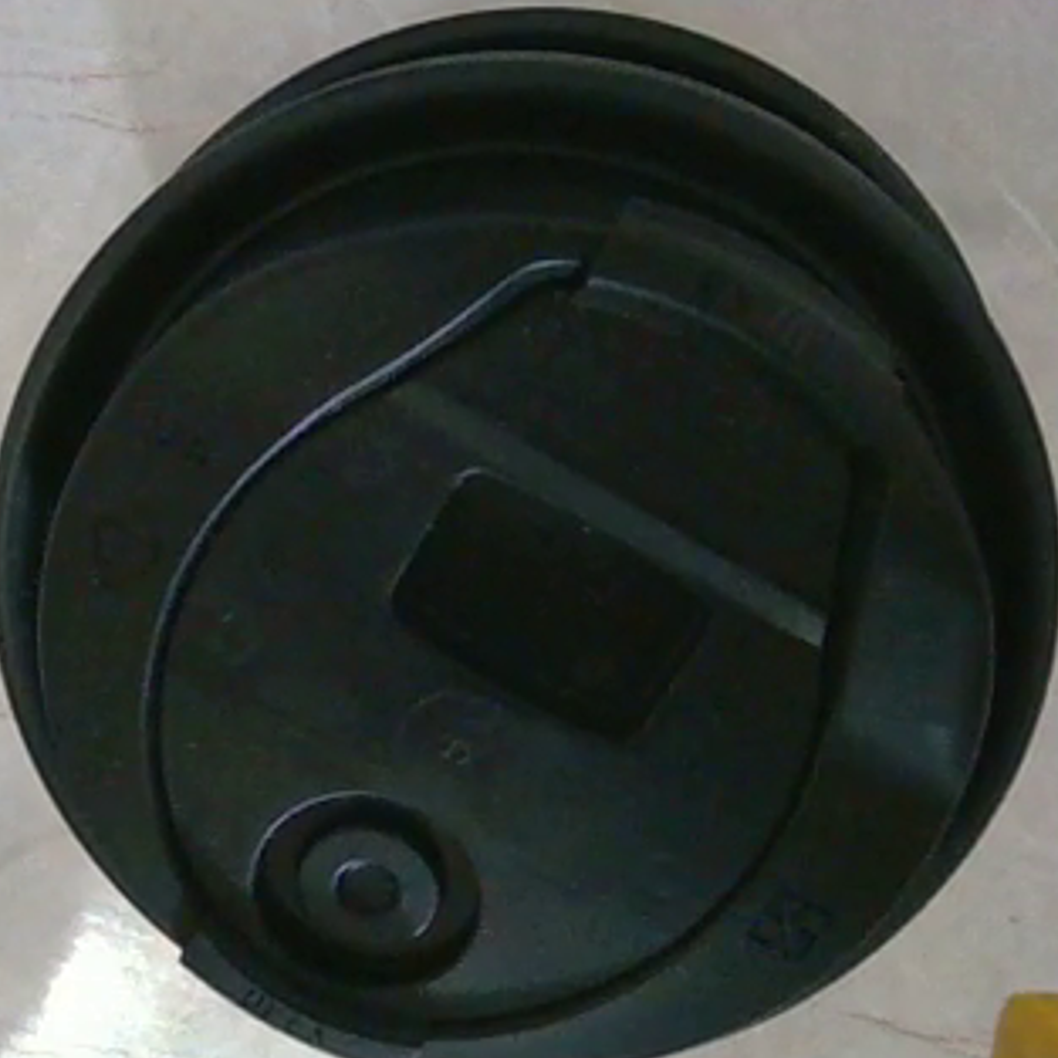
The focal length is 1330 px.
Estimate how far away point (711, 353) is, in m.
0.088
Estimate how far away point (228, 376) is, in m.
0.093
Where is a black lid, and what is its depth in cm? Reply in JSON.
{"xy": [525, 559], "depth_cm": 9.5}
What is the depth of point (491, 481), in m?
0.094
